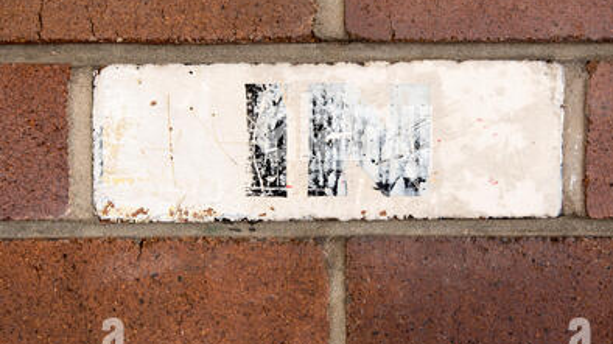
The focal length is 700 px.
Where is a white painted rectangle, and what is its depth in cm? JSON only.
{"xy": [327, 140], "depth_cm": 33.8}
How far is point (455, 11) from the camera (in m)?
0.335
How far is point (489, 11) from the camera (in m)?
0.335
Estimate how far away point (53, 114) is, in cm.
34.0
